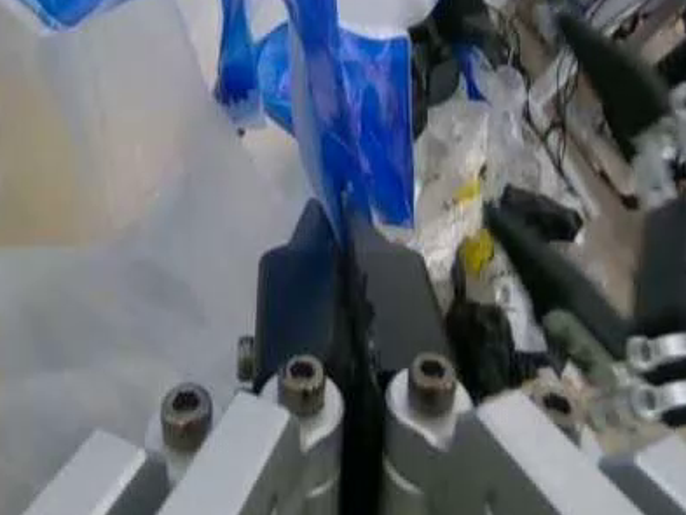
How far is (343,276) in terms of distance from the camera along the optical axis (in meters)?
0.119

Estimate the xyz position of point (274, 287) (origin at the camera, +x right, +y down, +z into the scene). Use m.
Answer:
(-0.014, 0.004, 0.115)

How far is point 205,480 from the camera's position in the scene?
0.069 m

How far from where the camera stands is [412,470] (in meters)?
0.088

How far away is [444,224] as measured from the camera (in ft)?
2.888

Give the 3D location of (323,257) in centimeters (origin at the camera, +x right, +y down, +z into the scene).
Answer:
(-0.4, 0.0, 12.2)

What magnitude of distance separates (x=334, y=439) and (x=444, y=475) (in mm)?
17

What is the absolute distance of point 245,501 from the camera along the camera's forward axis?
0.067 metres

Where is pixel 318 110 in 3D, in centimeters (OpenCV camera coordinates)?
(-0.6, -2.4, 12.4)

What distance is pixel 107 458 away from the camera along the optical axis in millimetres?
74

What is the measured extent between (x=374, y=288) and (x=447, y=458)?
0.108 feet

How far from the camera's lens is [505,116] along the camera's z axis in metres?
0.980

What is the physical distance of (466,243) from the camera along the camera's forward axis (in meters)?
0.951

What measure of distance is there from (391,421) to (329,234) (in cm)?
4.8

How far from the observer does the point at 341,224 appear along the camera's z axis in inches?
5.01
